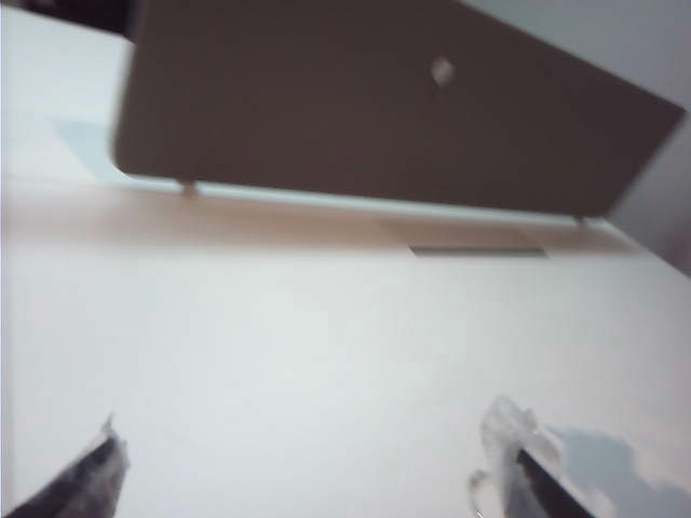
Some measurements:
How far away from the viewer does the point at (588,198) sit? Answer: 1.145 metres or so.
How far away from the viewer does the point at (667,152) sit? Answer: 1.331 metres or so.
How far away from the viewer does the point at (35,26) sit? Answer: 0.956 metres or so.
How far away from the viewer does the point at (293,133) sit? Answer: 0.657 metres or so.
